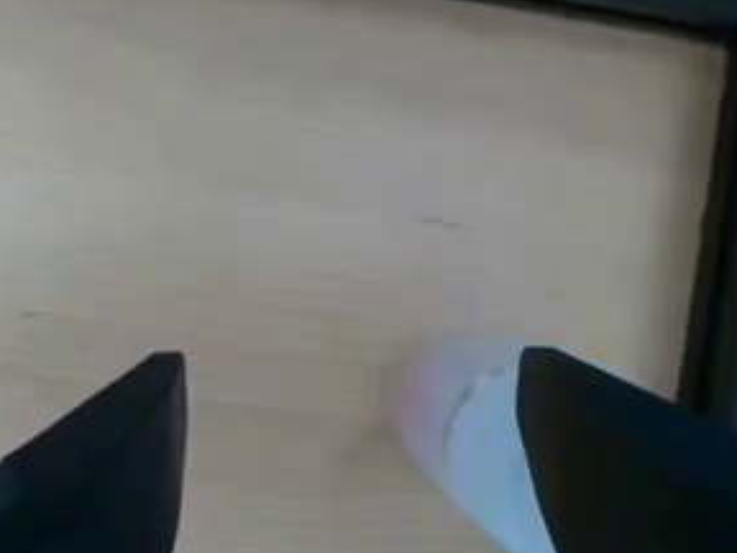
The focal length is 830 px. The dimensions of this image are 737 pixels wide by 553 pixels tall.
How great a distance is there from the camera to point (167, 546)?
0.311 feet

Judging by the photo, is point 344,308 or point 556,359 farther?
point 344,308

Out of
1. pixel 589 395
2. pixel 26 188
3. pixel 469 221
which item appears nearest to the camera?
pixel 589 395

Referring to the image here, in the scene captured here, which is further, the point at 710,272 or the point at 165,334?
the point at 710,272

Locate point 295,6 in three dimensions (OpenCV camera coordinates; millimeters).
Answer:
(-17, -62, 190)

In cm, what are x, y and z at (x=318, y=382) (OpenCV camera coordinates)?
(-1.2, 2.5, 19.5)

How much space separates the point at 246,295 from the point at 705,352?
109 millimetres

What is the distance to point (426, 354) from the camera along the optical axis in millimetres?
200

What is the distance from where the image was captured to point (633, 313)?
8.27 inches

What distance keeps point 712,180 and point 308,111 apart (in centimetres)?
9.9

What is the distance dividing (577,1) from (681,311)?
7.8 cm

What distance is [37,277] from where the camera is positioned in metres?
0.181

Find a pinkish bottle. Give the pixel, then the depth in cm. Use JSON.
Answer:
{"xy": [477, 431], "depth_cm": 15.2}

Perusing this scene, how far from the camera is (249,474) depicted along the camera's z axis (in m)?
0.193

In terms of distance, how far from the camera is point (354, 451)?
198 millimetres

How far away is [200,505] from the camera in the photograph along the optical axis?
191mm

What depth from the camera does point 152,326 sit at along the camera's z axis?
0.614 feet

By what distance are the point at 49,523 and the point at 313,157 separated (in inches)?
5.49
